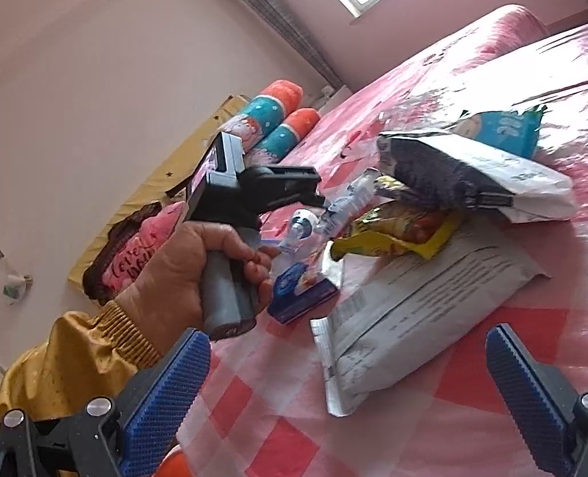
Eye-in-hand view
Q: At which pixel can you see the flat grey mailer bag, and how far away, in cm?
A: x=422, y=307, 17.5 centimeters
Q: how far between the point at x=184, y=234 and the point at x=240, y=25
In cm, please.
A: It comes to 325.3 centimeters.
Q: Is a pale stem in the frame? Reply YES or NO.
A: NO
